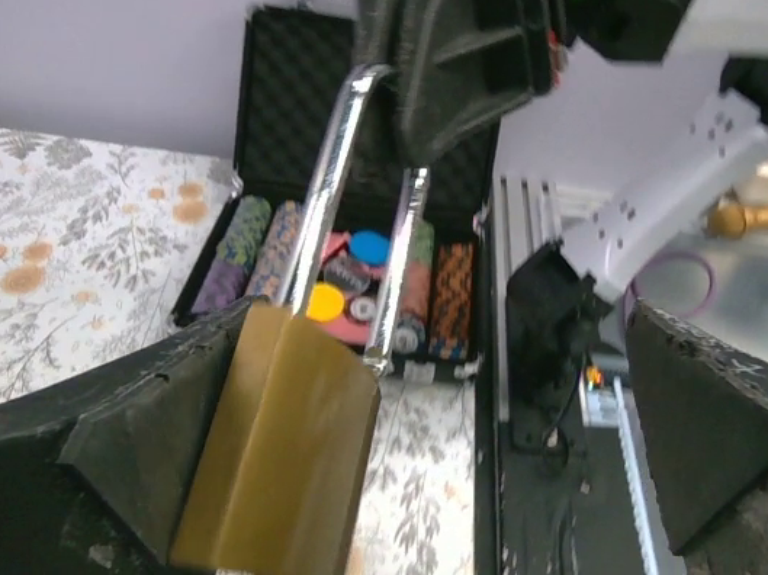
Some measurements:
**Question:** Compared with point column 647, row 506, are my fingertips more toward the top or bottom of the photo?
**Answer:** top

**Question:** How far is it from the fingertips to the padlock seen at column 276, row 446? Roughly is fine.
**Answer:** 5 cm

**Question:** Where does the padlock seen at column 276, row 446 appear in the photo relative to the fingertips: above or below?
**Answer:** below

